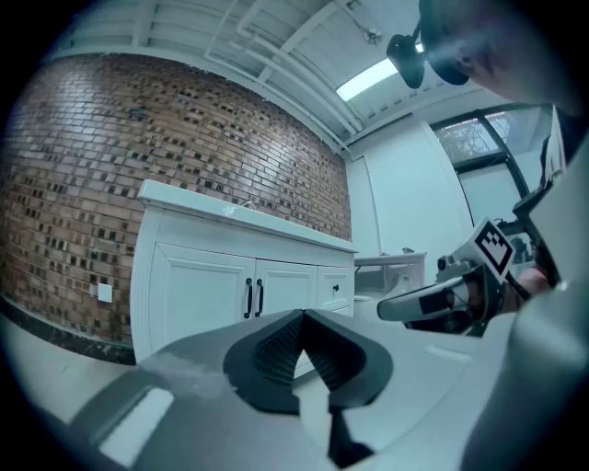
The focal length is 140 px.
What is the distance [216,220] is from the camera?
1.299 feet

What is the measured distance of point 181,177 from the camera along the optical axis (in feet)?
2.23

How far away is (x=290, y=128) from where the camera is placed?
4.478 ft

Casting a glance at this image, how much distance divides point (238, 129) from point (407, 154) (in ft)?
6.31

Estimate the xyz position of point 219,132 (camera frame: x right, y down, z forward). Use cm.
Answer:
(-60.2, -81.0, 84.1)

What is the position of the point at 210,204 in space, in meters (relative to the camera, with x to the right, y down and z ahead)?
(-0.247, -0.093, 0.352)

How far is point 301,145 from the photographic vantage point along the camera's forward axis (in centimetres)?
142.9

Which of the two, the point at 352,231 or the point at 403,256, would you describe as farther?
the point at 352,231

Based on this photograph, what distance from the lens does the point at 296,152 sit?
1.36 meters

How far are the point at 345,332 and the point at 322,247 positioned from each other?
2.060 ft

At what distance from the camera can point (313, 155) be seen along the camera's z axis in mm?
1541

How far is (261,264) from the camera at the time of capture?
0.48 metres

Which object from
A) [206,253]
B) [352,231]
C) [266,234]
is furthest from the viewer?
[352,231]

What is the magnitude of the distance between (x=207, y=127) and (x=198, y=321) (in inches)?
48.91

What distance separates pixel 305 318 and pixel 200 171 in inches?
41.29

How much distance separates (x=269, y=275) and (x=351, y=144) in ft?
8.38

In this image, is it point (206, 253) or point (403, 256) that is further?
point (403, 256)

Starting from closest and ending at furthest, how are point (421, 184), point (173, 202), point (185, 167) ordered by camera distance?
point (173, 202) < point (185, 167) < point (421, 184)

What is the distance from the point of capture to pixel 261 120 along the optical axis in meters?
1.11

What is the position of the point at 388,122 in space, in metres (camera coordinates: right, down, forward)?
(1.350, -1.698, 1.477)

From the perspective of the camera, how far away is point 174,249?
31.1 centimetres

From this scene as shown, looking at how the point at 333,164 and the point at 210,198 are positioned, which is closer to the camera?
the point at 210,198

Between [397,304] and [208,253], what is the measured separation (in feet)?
1.47
